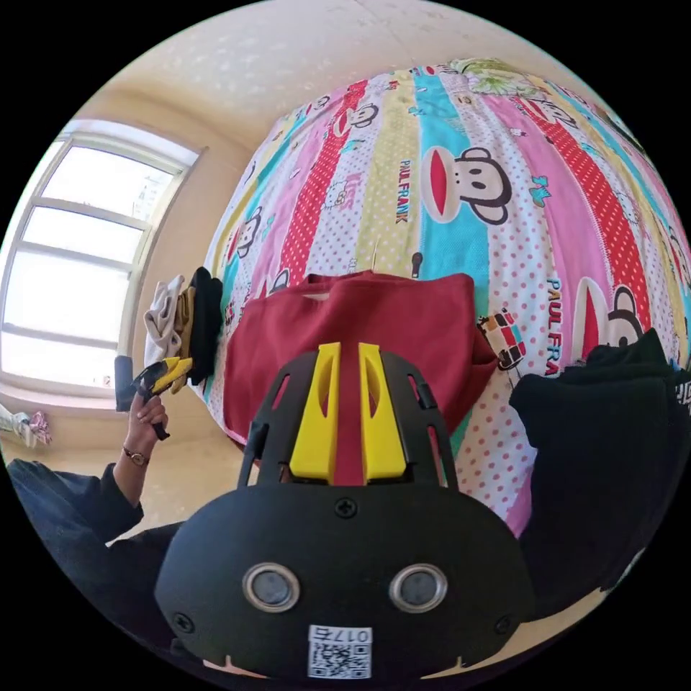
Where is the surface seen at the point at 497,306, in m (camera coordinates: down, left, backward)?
(-0.056, -0.186, -0.201)

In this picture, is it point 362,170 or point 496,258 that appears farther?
point 362,170

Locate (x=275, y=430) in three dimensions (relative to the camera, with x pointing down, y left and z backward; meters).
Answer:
(0.029, 0.026, -0.070)

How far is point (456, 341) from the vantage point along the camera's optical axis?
19.3cm

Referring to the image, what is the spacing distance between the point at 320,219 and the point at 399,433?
0.417 meters

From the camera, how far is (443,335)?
0.665ft

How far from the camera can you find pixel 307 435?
0.069 m

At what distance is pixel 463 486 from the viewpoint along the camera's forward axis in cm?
19.0

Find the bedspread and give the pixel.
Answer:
(446,144)

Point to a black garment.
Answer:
(604, 446)

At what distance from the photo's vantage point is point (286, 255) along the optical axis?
395 millimetres

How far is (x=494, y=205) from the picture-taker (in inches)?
7.75

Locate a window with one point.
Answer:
(65, 266)

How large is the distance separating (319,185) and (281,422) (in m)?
0.511

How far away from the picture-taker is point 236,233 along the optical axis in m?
0.543

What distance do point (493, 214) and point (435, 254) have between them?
11.6 cm

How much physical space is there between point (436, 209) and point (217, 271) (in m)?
0.674

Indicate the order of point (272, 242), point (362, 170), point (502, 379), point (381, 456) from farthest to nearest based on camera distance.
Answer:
point (272, 242)
point (362, 170)
point (502, 379)
point (381, 456)

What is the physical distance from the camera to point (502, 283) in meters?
0.199

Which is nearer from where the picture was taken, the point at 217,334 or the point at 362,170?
the point at 362,170
